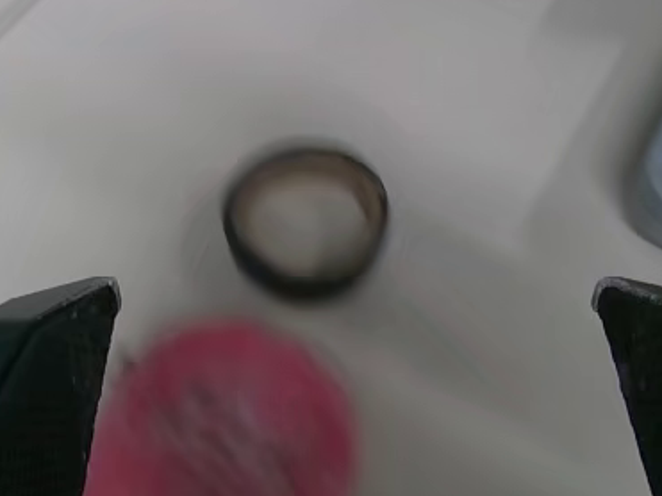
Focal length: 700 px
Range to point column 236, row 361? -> 0.152 m
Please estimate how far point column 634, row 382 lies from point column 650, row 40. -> 0.152 m
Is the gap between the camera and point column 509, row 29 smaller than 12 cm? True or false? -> false
